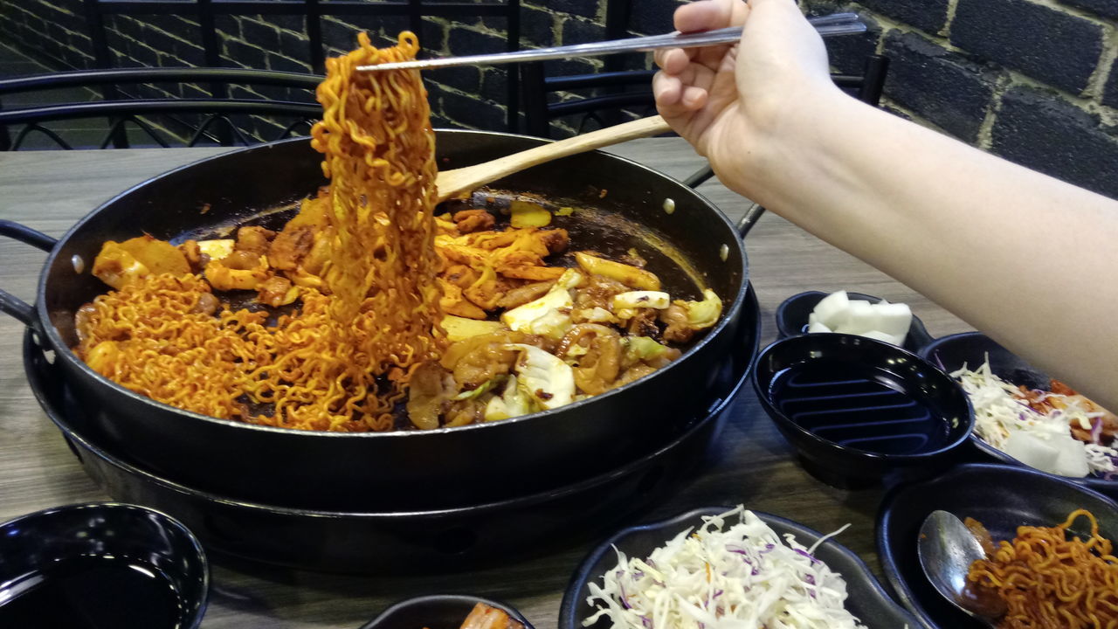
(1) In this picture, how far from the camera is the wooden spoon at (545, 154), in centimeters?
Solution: 56.5 cm.
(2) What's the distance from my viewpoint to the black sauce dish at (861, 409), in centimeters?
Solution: 46.5 cm.
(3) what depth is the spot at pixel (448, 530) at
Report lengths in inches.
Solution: 14.9 in.
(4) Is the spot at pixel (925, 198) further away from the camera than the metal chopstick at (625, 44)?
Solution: No.
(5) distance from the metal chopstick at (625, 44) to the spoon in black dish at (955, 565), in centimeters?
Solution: 25.9 cm.
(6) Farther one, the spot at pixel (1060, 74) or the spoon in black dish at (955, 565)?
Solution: The spot at pixel (1060, 74).
